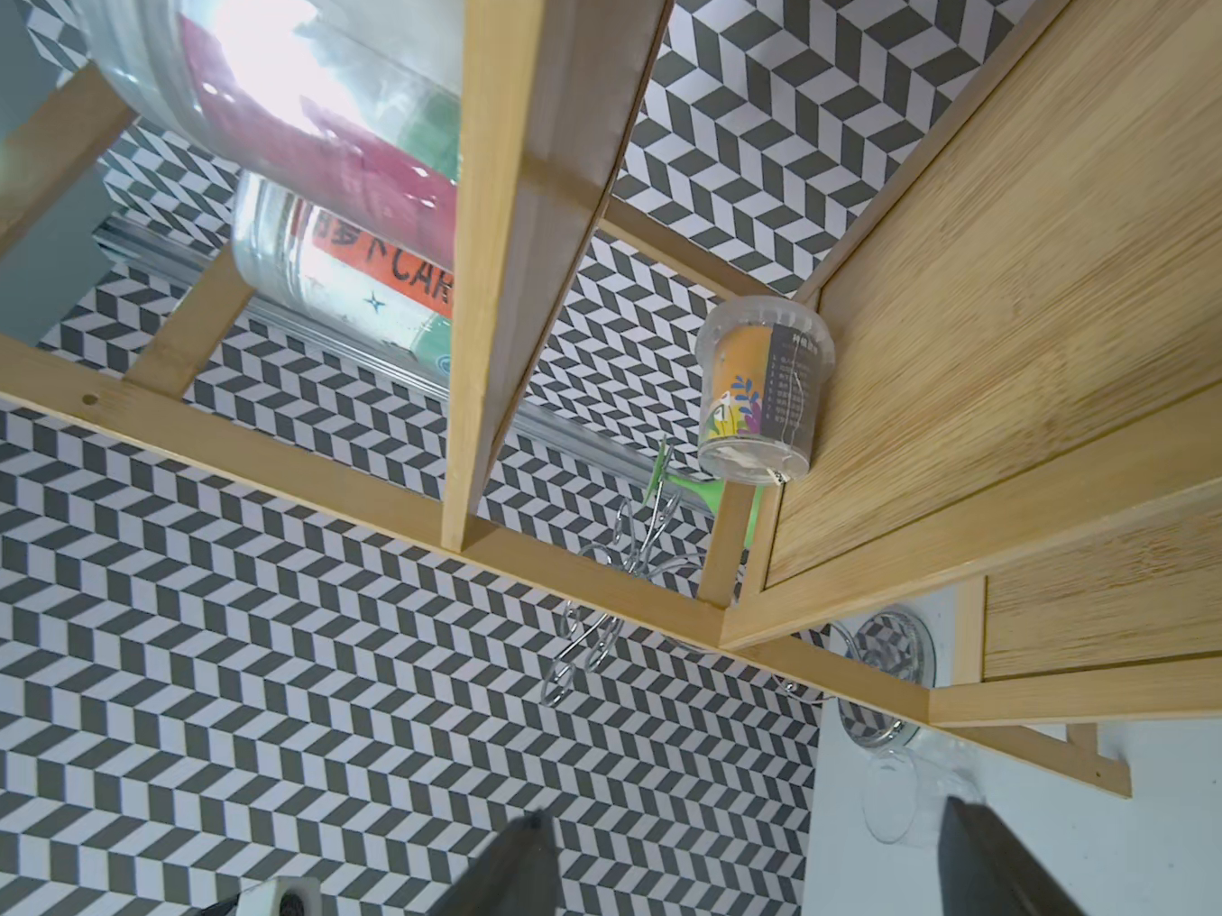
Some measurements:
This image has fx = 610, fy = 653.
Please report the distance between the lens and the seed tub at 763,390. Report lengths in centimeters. Roughly 26.5 cm.
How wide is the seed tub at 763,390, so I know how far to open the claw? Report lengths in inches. Around 2.1 in, I'd say.
